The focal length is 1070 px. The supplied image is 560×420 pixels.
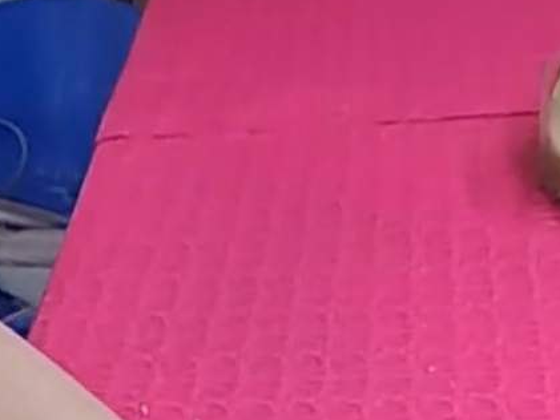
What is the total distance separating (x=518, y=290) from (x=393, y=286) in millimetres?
52

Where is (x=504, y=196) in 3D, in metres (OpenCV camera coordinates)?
(0.105, -0.007, 0.498)

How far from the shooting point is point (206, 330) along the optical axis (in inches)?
17.48

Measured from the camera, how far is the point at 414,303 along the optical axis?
42.9 cm

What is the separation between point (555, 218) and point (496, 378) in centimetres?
11.4

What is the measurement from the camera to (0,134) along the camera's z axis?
3.793 feet

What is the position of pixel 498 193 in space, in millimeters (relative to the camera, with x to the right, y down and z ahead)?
(103, -8, 503)

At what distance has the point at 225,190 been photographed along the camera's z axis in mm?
539

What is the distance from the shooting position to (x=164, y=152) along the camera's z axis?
0.573 metres

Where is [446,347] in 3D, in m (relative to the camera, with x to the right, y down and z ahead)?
(0.064, 0.053, 0.405)

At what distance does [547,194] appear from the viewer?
0.486 metres

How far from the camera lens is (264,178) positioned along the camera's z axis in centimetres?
54.9

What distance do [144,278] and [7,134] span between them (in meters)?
0.711

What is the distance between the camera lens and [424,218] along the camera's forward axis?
490 millimetres

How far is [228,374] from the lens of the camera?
419 mm
